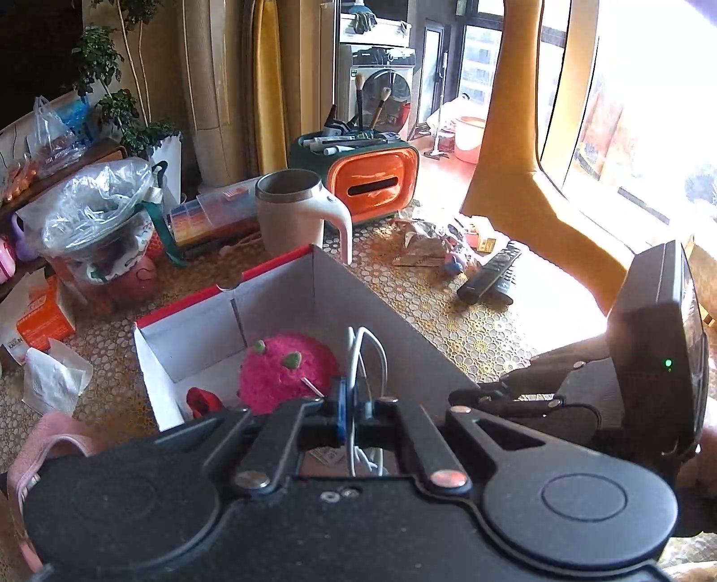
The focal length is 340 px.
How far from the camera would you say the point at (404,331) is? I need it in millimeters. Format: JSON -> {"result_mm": 276}
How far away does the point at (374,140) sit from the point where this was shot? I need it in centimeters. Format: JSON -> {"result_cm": 46.7}
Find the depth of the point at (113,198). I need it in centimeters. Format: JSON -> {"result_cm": 33.1}
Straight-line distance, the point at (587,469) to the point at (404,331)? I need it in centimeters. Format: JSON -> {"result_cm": 22.3}
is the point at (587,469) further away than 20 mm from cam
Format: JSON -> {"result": true}
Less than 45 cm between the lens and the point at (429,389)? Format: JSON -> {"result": true}
